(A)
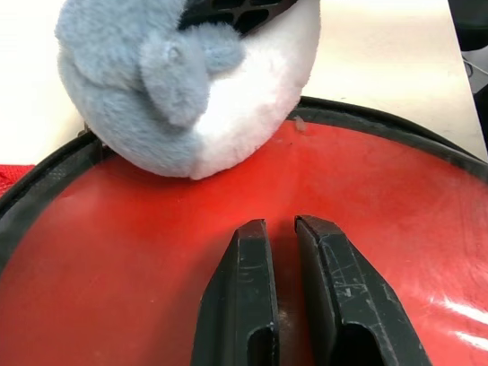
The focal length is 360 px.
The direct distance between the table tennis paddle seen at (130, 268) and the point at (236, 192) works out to 4.0 centimetres.
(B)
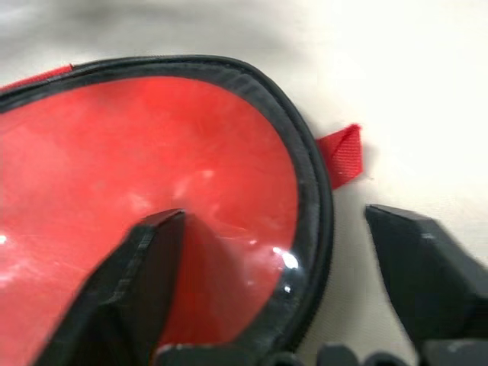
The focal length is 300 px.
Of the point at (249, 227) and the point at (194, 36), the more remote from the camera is the point at (194, 36).
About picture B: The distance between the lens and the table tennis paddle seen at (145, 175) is 11.7 centimetres.
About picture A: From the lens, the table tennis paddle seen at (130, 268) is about 10.1 centimetres away.
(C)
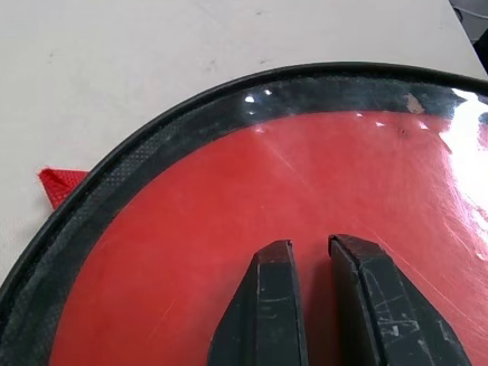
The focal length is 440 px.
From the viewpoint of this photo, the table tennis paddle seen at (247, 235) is 11.5 centimetres away.
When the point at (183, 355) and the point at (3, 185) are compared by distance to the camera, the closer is the point at (183, 355).
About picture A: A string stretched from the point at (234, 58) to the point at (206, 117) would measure 1.8 centimetres.
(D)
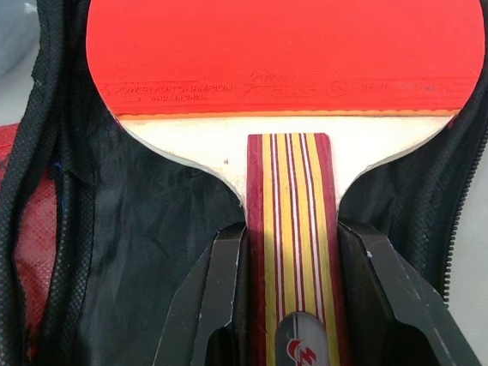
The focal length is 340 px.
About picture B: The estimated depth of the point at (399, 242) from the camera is 8.0 centimetres.
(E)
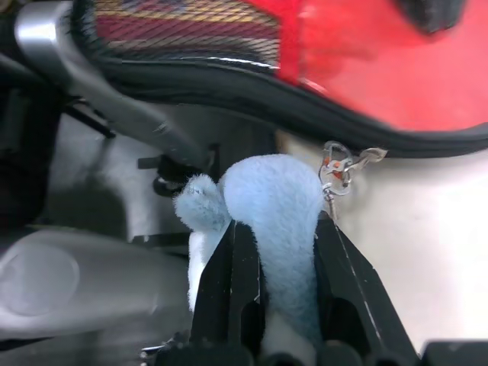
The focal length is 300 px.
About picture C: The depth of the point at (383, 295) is 7.1 centimetres.
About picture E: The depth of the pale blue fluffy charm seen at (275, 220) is 7.6 centimetres.
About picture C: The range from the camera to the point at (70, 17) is 20.5 centimetres.
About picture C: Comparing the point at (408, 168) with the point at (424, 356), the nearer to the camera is the point at (424, 356).
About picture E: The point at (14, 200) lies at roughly 24.7 centimetres from the camera.
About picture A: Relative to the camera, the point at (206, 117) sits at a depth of 10.3 centimetres.
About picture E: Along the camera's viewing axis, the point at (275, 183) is 8.1 centimetres out.
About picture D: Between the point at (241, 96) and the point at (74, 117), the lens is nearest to the point at (241, 96).
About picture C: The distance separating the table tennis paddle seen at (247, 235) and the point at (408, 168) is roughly 5.1 centimetres.
